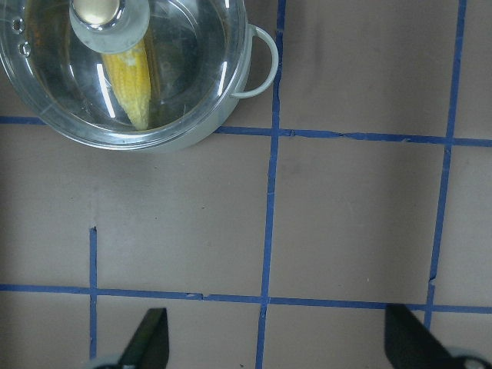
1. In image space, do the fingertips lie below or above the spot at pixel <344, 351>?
above
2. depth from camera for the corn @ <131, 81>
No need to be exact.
approx. 0.40 meters
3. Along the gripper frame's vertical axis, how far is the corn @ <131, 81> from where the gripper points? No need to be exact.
0.15 meters up
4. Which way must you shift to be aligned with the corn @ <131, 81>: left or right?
left
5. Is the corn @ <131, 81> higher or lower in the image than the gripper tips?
higher
